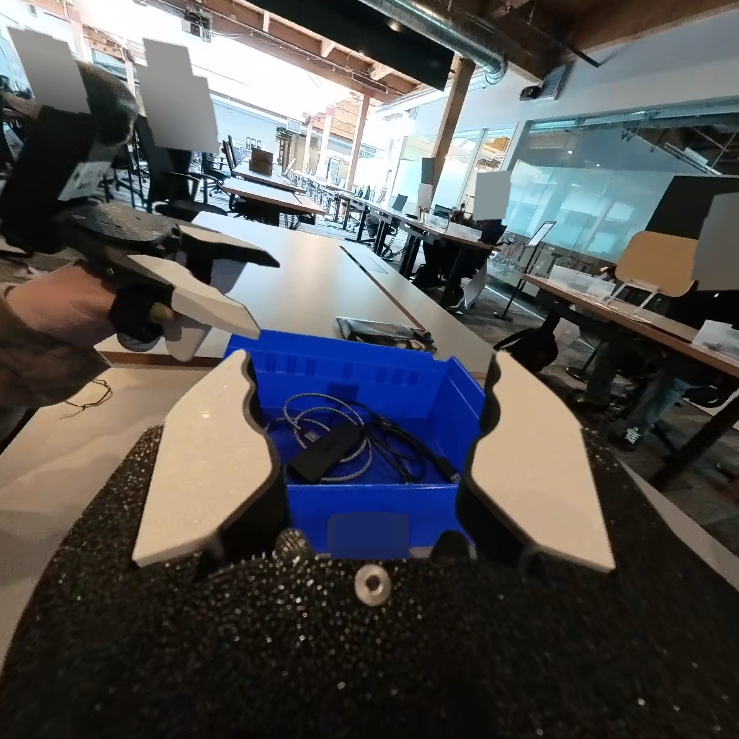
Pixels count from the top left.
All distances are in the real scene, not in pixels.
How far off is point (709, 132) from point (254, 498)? Looks like 504.4 cm.
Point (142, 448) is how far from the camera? Somewhere near 7.8 cm.
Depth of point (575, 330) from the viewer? About 224.4 cm.
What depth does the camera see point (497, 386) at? I'd estimate 10.1 cm.
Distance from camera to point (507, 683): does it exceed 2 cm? yes
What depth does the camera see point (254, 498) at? 6.7 cm or so.
